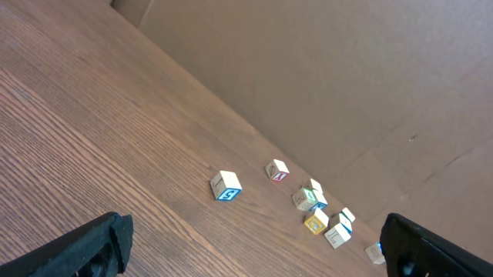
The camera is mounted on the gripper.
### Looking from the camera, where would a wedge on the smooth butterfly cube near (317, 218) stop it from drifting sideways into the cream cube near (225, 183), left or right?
left

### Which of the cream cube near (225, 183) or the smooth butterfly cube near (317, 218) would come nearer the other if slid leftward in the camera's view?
the smooth butterfly cube

